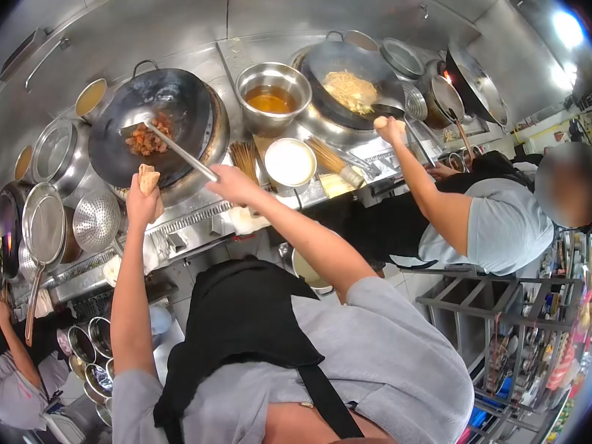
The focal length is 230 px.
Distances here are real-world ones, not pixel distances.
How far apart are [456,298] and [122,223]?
7.936ft

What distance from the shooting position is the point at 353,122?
828mm

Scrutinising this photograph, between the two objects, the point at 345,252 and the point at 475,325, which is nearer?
the point at 345,252

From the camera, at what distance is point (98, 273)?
0.601 meters

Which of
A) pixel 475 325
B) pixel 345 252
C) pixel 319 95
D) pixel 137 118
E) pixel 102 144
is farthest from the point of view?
pixel 475 325

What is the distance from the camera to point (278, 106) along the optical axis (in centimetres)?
78.0

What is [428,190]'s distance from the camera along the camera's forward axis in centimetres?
54.0

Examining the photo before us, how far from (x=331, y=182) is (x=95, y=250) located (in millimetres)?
950

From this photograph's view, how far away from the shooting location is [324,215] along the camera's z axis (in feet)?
5.338

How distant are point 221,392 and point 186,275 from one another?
141.9cm

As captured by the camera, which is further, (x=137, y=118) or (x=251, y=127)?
(x=251, y=127)

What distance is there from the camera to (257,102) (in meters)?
0.761

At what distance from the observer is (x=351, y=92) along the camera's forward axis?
801 mm

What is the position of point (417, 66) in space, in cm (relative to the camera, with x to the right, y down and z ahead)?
(75.5, -95.8, 100.9)

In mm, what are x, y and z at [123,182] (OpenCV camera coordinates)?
(-545, -130, 561)

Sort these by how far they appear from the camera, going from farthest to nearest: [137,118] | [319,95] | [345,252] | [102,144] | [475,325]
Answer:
1. [475,325]
2. [319,95]
3. [102,144]
4. [137,118]
5. [345,252]

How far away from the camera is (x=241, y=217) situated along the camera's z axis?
0.737 metres

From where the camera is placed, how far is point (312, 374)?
0.182m

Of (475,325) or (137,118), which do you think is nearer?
(137,118)

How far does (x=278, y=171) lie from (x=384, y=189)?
1199 mm

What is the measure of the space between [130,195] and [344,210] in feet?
5.007

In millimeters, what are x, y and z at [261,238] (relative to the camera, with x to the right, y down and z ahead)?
(-233, 113, 1543)

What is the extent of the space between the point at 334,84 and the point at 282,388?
0.973 metres
